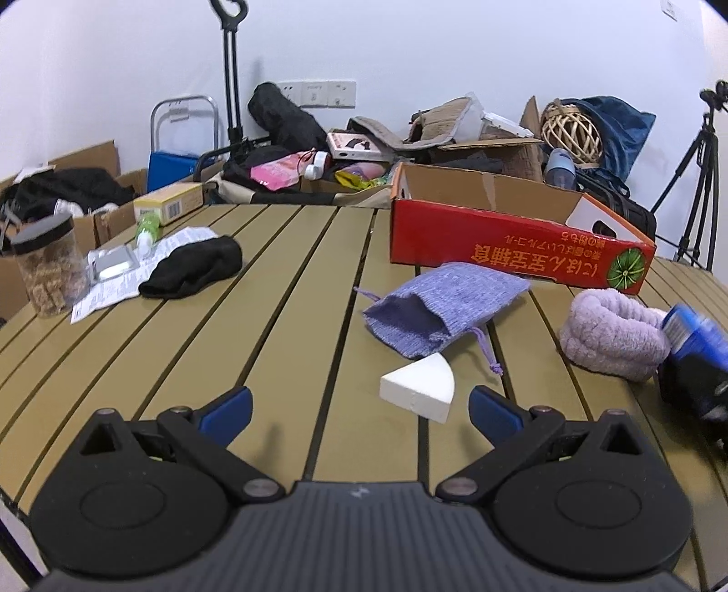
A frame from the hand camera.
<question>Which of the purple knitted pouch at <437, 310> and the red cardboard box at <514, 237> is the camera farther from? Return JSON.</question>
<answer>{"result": "red cardboard box"}</answer>
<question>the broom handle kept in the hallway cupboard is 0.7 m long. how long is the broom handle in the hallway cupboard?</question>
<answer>the broom handle is 0.7 m long.</answer>
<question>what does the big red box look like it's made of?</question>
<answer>printed cardboard</answer>
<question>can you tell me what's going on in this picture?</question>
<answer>a black two-fingered gripper faces a slatted tan table with a white wedge, a drawstring pouch, a red box and other bits on it, with a pile of clutter behind.</answer>
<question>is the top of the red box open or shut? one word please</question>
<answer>open</answer>
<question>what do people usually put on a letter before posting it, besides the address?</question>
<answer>a postage stamp</answer>
